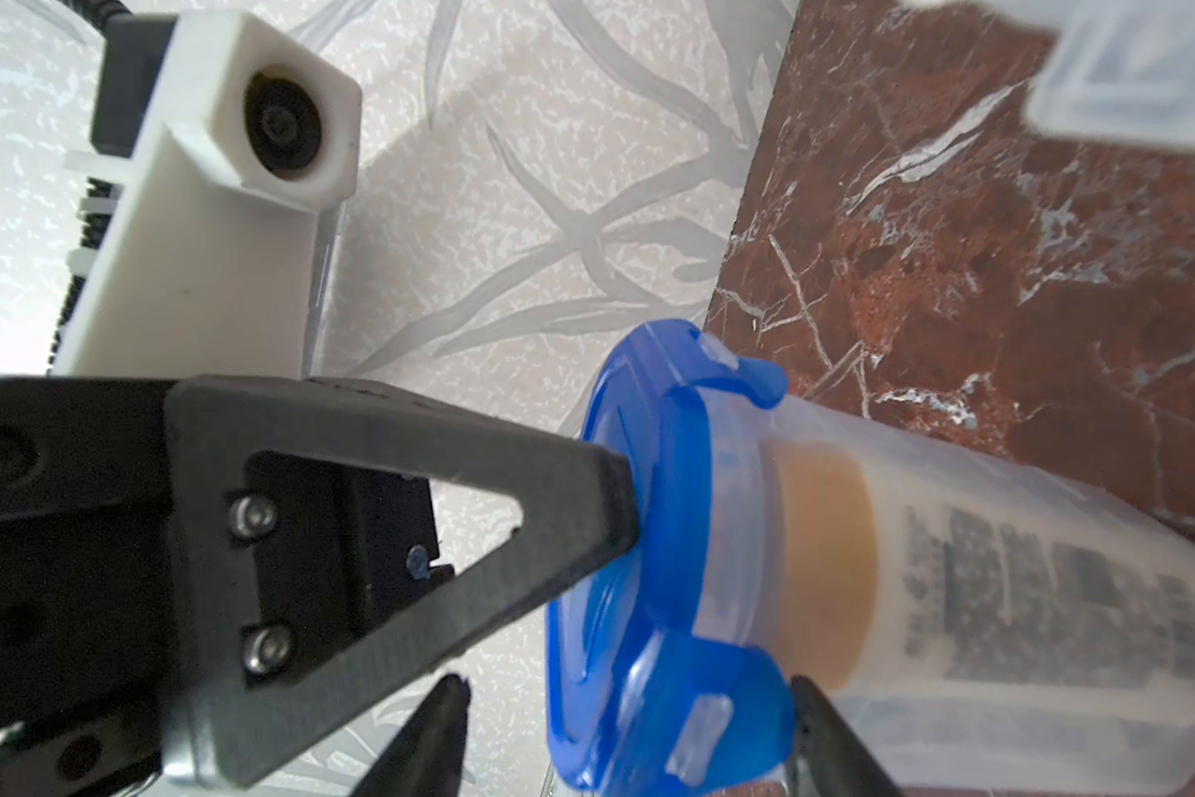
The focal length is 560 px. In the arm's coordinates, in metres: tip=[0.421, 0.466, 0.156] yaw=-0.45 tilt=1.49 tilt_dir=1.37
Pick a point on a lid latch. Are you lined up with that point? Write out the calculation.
Lid latch: at (709, 724)
Spot straight below the gripper: (881, 738)
Error right in the picture ≈ 0.013 m (measured in the arm's xy plane; from this camera angle, the point appears left of the landing spot)
Error up in the picture ≈ -0.007 m (measured in the arm's xy plane; from this camera angle, the point appears above the landing spot)
Picture right, in the arm's axes = (cos(yaw), sin(yaw)) = (cos(-0.45), sin(-0.45)) = (0.900, -0.435)
Picture up, in the arm's axes = (-sin(yaw), cos(yaw)) = (0.435, 0.900)
Move = error right × picture right + error up × picture up = 0.013 × (0.900, -0.435) + (-0.007) × (0.435, 0.900) = (0.009, -0.012) m
Target = tip + move = (0.421, 0.466) + (0.009, -0.012) = (0.430, 0.454) m
Length of the move = √(0.009² + (-0.012)²) = 0.015 m
Lined up (within 0.02 m)? 0.015 < 0.02, so yes
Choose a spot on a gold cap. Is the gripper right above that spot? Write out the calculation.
Gold cap: at (829, 573)
Spot straight below the gripper: (881, 738)
Error right in the picture ≈ 0.026 m (measured in the arm's xy plane; from this camera angle, the point appears left of the landing spot)
Error up in the picture ≈ 0.013 m
Picture right, in the arm's axes = (cos(yaw), sin(yaw)) = (cos(-0.45), sin(-0.45)) = (0.900, -0.435)
Picture up, in the arm's axes = (-sin(yaw), cos(yaw)) = (0.435, 0.900)
Move = error right × picture right + error up × picture up = 0.026 × (0.900, -0.435) + 0.013 × (0.435, 0.900) = (0.029, 0.000) m
Target = tip + move = (0.421, 0.466) + (0.029, 0.000) = (0.450, 0.466) m
Length of the move = √(0.029² + 0.000²) = 0.029 m
Lined up (within 0.02 m)? 0.029 ≥ 0.02, so no
